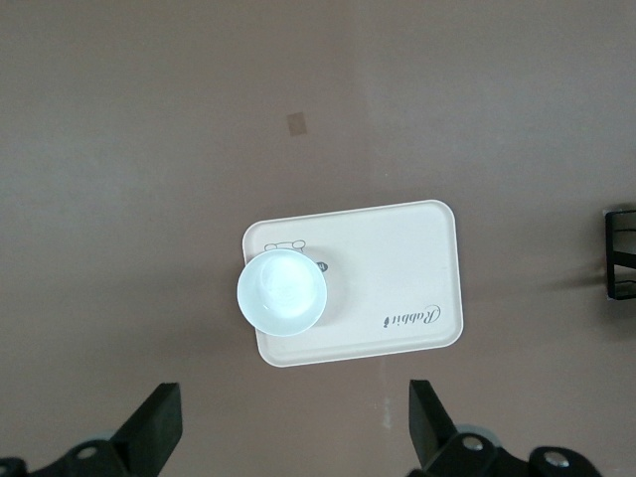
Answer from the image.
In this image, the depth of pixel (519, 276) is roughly 56.7 cm.
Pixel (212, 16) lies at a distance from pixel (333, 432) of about 63.2 cm.
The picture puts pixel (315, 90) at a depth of 53.5 cm.
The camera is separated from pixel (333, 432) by 59.5 cm.
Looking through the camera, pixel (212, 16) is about 52.3 cm away.
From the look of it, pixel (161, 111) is 53.8 cm from the camera.
